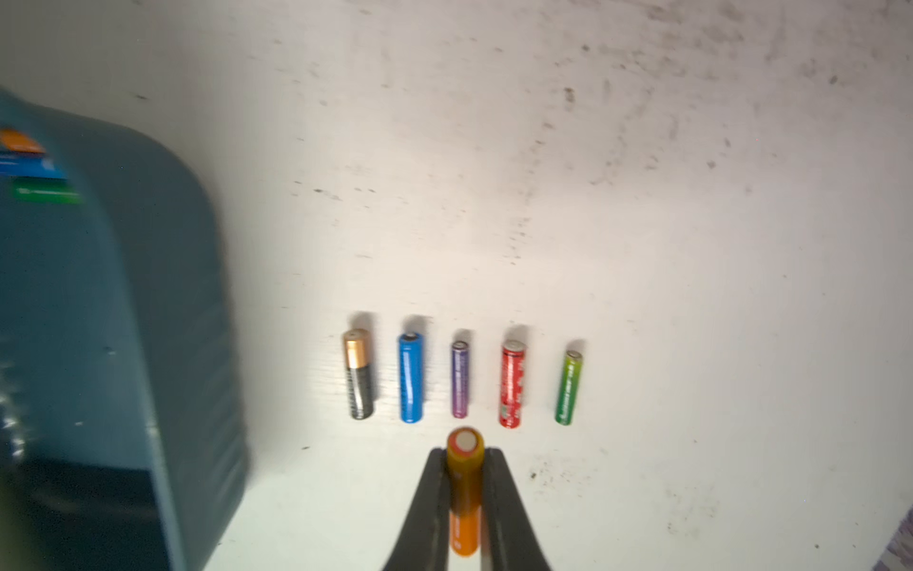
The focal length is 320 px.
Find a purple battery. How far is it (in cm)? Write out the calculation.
Pixel: (461, 348)
Edges: (460, 340), (460, 418)
Apparent size = 418 - 340 = 78 px
Physical size ~ 4.5 cm
Distance from the camera = focal length * physical size / apparent size = 320 * 4.5 / 78 = 18.5 cm
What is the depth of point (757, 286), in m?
0.18
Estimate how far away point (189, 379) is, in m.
0.14
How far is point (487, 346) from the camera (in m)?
0.19
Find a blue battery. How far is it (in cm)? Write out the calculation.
Pixel: (410, 339)
Edges: (410, 332), (413, 422)
Apparent size = sqrt((413 - 410)**2 + (422 - 332)**2) = 90 px
Physical size ~ 5.1 cm
Distance from the camera = focal length * physical size / apparent size = 320 * 5.1 / 90 = 18.1 cm
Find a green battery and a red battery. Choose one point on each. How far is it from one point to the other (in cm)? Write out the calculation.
Green battery: at (572, 358), depth ~ 18.4 cm
Red battery: at (511, 349), depth ~ 17.7 cm
Difference across the image ~ 3.6 cm
Depth difference = 18.4 - 17.7 = 0.7 cm
Distance = sqrt(difference across the image**2 + depth difference**2) = sqrt(3.6**2 + 0.7**2) = 3.7 cm
